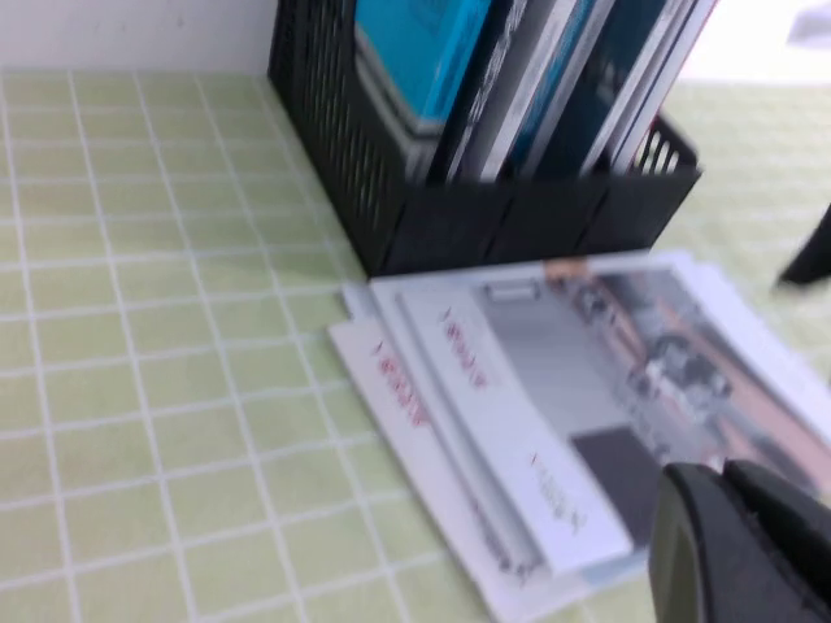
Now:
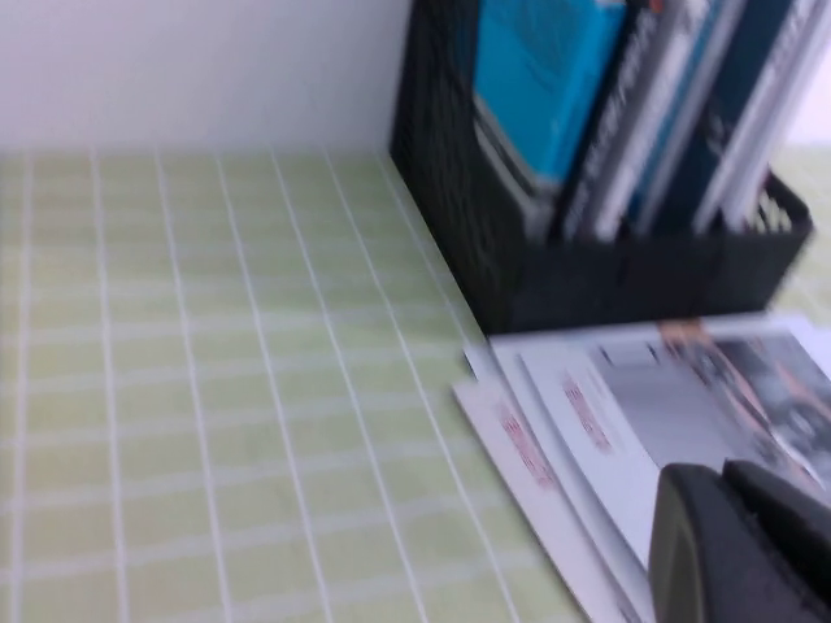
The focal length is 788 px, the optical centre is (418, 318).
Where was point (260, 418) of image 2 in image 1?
[111, 362]
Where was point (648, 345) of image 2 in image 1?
[532, 284]
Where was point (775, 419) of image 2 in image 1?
[652, 353]
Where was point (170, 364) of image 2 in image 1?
[9, 304]
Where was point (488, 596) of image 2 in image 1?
[355, 540]
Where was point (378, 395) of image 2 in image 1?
[246, 336]
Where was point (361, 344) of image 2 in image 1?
[229, 282]
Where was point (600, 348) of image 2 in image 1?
[484, 287]
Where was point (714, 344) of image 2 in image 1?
[598, 281]
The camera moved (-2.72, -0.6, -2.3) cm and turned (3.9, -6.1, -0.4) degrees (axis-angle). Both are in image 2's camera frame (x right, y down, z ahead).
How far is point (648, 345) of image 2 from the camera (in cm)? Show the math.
In image 1: (532, 284)
Lens distortion: small
Corrected for the turn = (532, 284) rotated by (-3.9, 6.1, 0.4) degrees = (619, 339)
Shift in x = 619 - 648 = -29 px
Pixels from centre = 619 - 418 = 201 px
Depth = (focal length * move right - pixels from centre * move ahead) / shift = (788 * (-2.72) - 201 * (-2.3)) / (-29) = (-2143.36 - (-462.3)) / (-29) = -1681.06 / (-29) = 58.0 cm
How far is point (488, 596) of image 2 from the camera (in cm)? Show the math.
In image 1: (355, 540)
Lens distortion: small
Corrected for the turn = (355, 540) rotated by (-3.9, 6.1, 0.4) degrees = (437, 598)
Shift in x = 437 - 488 = -51 px
Pixels from centre = 437 - 418 = 19 px
Depth = (focal length * move right - pixels from centre * move ahead) / shift = (788 * (-2.72) - 19 * (-2.3)) / (-51) = (-2143.36 - (-43.7)) / (-51) = -2099.66 / (-51) = 41.2 cm
